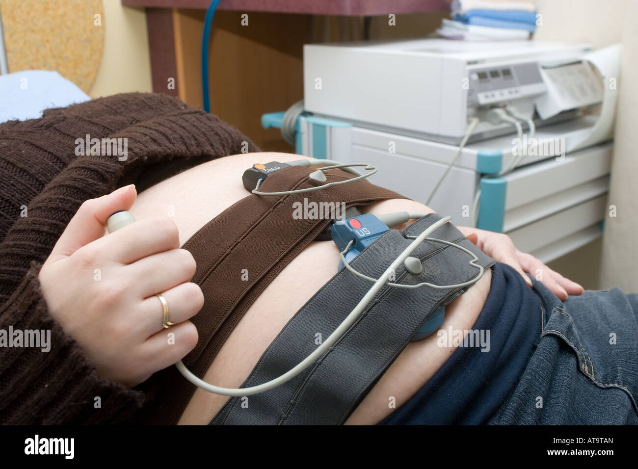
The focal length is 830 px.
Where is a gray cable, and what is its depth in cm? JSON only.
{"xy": [331, 338], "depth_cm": 54.6}
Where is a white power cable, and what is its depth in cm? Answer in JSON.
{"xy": [514, 163], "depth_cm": 99.2}
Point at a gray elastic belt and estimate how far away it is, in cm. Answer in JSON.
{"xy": [363, 335], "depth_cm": 57.0}
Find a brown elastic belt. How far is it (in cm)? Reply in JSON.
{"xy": [253, 252], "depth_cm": 61.2}
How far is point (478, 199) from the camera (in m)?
0.986
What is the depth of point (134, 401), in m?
0.538
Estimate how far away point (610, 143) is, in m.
1.160
